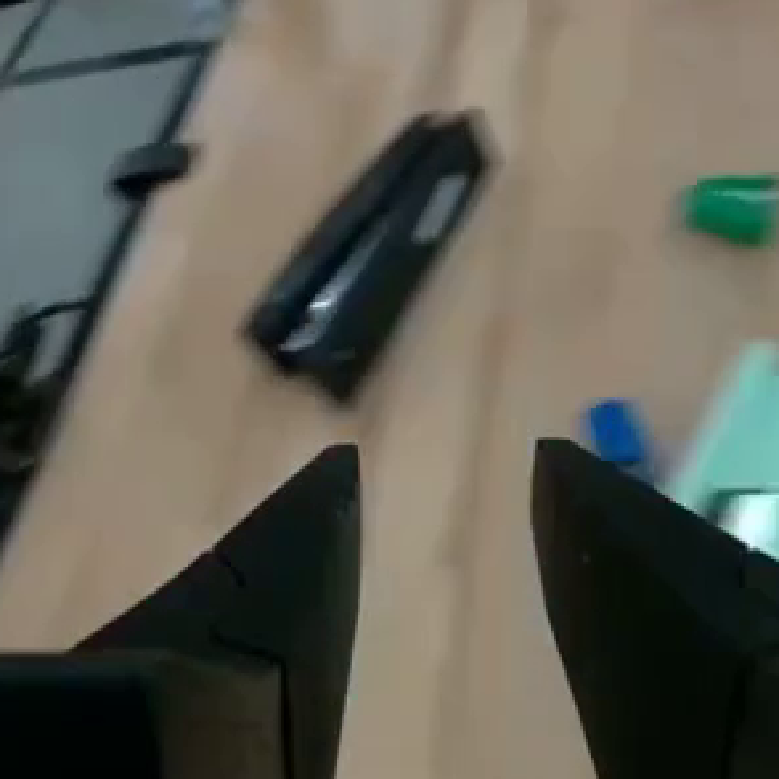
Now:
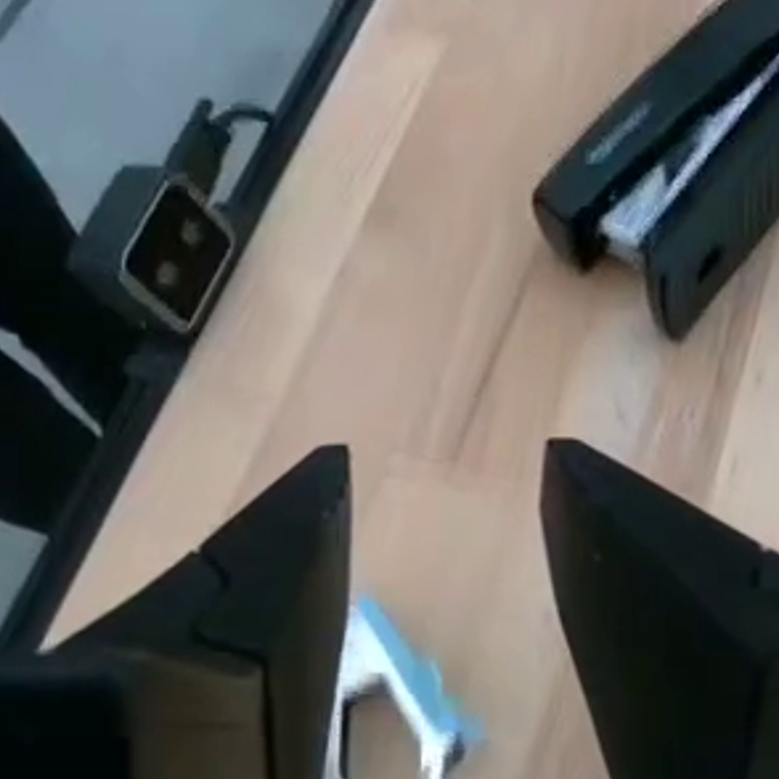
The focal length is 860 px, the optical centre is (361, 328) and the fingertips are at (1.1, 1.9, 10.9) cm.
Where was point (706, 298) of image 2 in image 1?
[354, 380]
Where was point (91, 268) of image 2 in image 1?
out of view
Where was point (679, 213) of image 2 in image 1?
[333, 330]
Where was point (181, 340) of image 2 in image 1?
[16, 477]
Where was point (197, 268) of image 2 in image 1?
[27, 422]
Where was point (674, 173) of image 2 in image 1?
[327, 305]
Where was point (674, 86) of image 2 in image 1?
[318, 249]
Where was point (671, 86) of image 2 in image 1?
[317, 249]
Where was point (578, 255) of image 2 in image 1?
[281, 365]
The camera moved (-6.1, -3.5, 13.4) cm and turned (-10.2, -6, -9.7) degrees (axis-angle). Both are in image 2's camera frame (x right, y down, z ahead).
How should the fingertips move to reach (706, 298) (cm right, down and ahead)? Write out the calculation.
Same point in image 1: (354, 380)
Lens distortion: small
Corrected for the turn = (354, 380) rotated by (10.2, 6, 9.7) degrees = (449, 233)
Parallax in x = 449 - 706 = -257 px
Pixels from centre = 449 - 361 = 88 px
Depth = (focal length · move right - pixels from centre · move ahead) / parallax = (860 · (-6.1) - 88 · 13.4) / (-257) = (-5246 - 1179.2) / (-257) = -6425.2 / (-257) = 25.0 cm
Right of the camera = (x - centre x) · depth / focal length = (706 - 361) · 25.0 / 860 = 10.0 cm
Down from the camera = (y - centre y) · depth / focal length = (298 - 328) · 25.0 / 860 = -0.9 cm
Offset = (right, down, depth) - fingertips = (10.0, -0.9, 25.0) - (1.1, 1.9, 10.9) = (8.9, -2.8, 14.1) cm
Between the fingers? no
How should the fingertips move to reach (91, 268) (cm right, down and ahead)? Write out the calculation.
Same point in image 1: out of view, so can't triangulate
Depth ≈ 28.7 cm
Right of the camera = (x - centre x) · depth / focal length = (91 - 361) · 28.7 / 860 = -9.0 cm
Down from the camera = (y - centre y) · depth / focal length = (268 - 328) · 28.7 / 860 = -2.0 cm
Offset = (right, down, depth) - fingertips = (-9.0, -2.0, 28.7) - (1.1, 1.9, 10.9) = (-10.1, -3.9, 17.8) cm
Between the fingers? no
